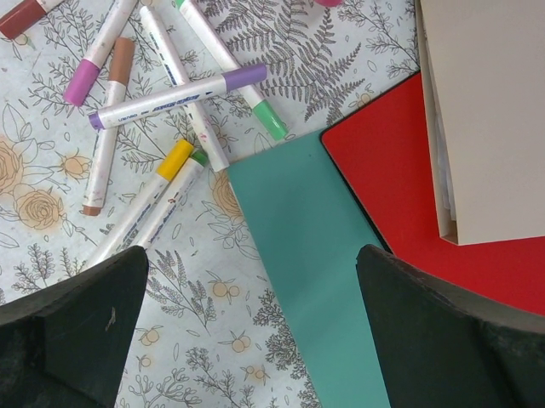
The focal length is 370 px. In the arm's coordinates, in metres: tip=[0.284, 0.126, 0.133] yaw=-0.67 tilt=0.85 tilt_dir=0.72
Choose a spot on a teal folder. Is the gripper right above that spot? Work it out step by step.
Teal folder: at (309, 225)
Going straight down, the gripper lands at: (219, 225)
Error right in the picture ≈ 0.069 m
Error up in the picture ≈ 0.000 m
Picture right, in the arm's axes = (cos(yaw), sin(yaw)) = (cos(-0.67), sin(-0.67)) = (0.784, -0.621)
Picture up, in the arm's axes = (-sin(yaw), cos(yaw)) = (0.621, 0.784)
Move = error right × picture right + error up × picture up = 0.069 × (0.784, -0.621) + 0.000 × (0.621, 0.784) = (0.054, -0.043) m
Target = tip + move = (0.284, 0.126) + (0.054, -0.043) = (0.338, 0.083) m
Distance to move = √(0.054² + (-0.043)²) = 0.069 m
Lined up (within 0.02 m)? 0.069 ≥ 0.02, so no
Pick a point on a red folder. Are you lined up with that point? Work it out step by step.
Red folder: at (535, 274)
Going straight down, the gripper lands at: (219, 225)
Error right in the picture ≈ 0.258 m
Error up in the picture ≈ -0.043 m
Picture right, in the arm's axes = (cos(yaw), sin(yaw)) = (cos(-0.67), sin(-0.67)) = (0.784, -0.621)
Picture up, in the arm's axes = (-sin(yaw), cos(yaw)) = (0.621, 0.784)
Move = error right × picture right + error up × picture up = 0.258 × (0.784, -0.621) + (-0.043) × (0.621, 0.784) = (0.176, -0.194) m
Target = tip + move = (0.284, 0.126) + (0.176, -0.194) = (0.460, -0.068) m
Distance to move = √(0.176² + (-0.194)²) = 0.262 m
Lined up (within 0.02 m)? 0.262 ≥ 0.02, so no
